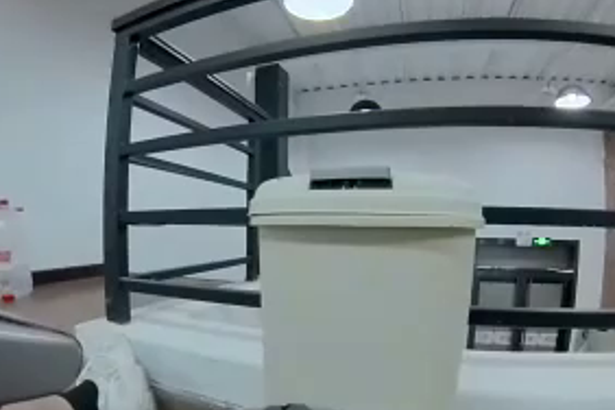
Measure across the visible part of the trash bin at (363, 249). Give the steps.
Actual size ≈ 17.8 cm
Edge pixels: (260, 277), (467, 308)
Size in the image = sqrt((467 - 260)^2 + (308 - 277)^2) = 209 px
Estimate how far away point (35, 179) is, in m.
1.74
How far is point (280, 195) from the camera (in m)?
0.27
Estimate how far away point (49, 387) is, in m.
0.10
